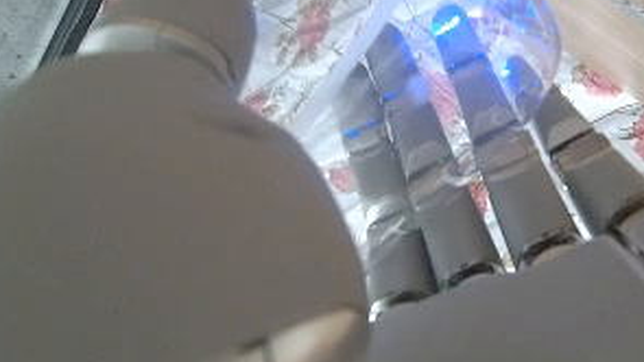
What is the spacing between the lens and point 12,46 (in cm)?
89.7

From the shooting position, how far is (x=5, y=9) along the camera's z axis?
2.804 feet

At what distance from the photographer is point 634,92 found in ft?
1.393

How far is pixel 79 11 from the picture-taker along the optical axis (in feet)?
2.910
